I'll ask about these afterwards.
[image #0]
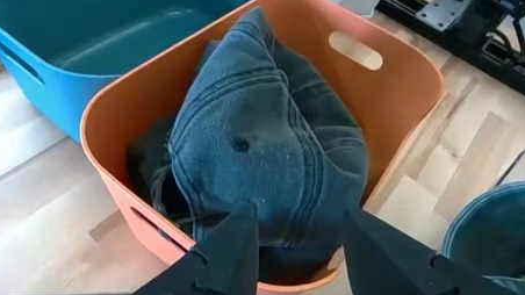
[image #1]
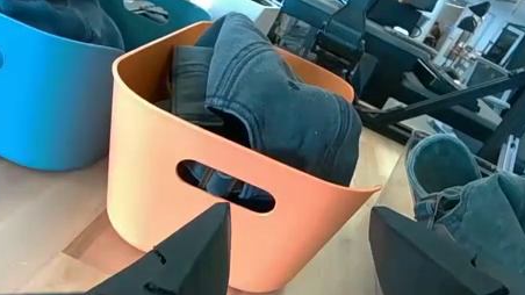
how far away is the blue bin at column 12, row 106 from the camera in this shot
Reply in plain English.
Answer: Estimated at 0.250 m.
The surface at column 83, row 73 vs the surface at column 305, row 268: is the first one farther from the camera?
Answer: no
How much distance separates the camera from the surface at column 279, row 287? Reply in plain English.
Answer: 0.270 m or so.
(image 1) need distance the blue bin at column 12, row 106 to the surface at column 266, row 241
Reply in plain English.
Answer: roughly 0.189 m
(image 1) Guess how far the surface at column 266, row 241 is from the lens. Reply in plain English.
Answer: I'd say 0.241 m.
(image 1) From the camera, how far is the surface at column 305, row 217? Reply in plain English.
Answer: The camera is 0.227 m from the surface at column 305, row 217.
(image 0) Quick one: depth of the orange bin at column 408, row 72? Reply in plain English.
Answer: About 0.368 m.
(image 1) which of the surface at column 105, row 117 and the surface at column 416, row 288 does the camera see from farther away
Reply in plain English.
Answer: The surface at column 105, row 117 is further away.
